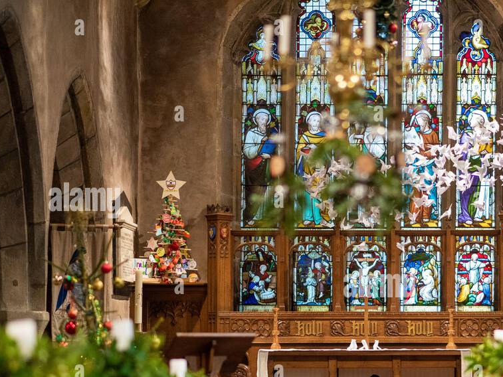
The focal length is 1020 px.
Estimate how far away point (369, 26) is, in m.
4.52
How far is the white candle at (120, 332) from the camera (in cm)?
358.2
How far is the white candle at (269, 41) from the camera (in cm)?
491.4
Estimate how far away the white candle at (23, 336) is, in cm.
313.9
